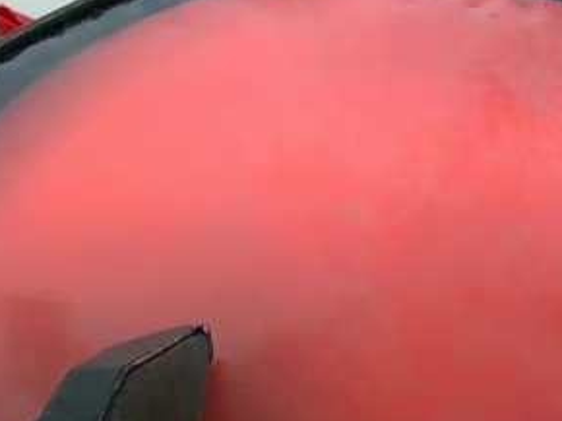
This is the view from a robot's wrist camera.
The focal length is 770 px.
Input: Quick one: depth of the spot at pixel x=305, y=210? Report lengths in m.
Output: Around 0.125 metres.
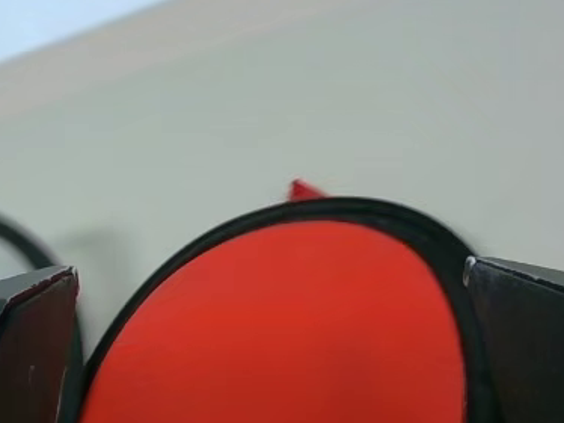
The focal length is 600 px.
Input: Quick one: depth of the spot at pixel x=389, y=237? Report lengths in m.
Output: Around 0.233 metres.
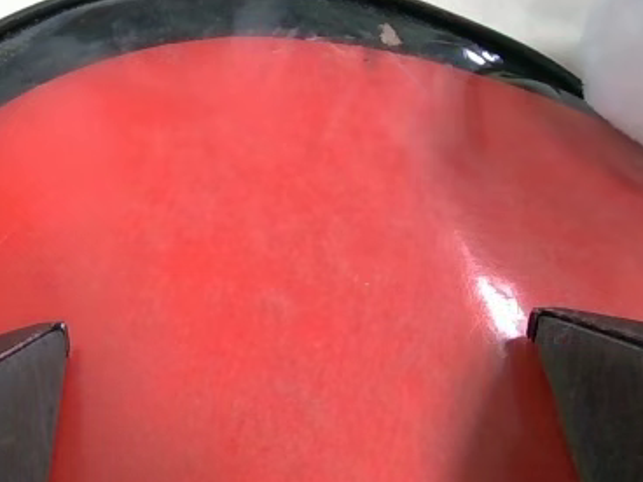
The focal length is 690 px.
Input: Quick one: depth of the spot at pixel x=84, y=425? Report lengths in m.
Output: Around 0.093 metres.
